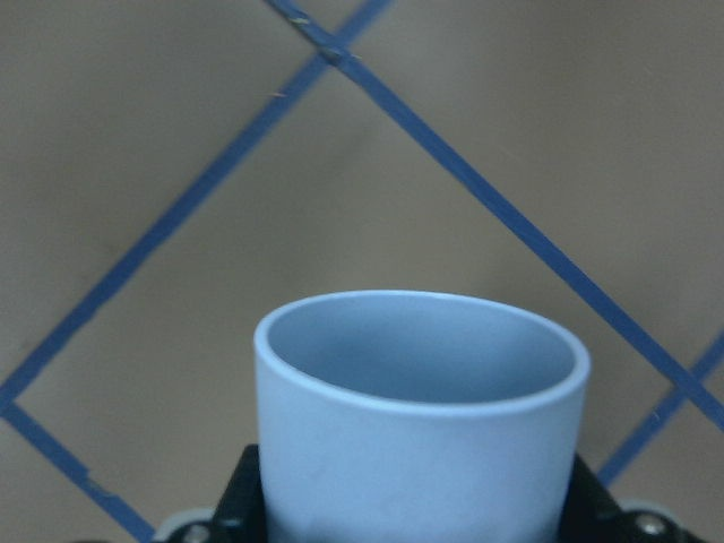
[request] Estimate how far from the lens the spot at pixel (215,255) is.
[reply] 10 inches.
[request] Estimate how far from the lens the spot at pixel (657,44) is.
[reply] 11 inches.
[request] I want to know how far the spot at pixel (311,272) is from the spot at pixel (320,35).
[reply] 5 inches.
[request] Are the camera and the spot at pixel (311,272) less than 20 inches apart? Write 1 for yes and 0 for no.
[reply] 1
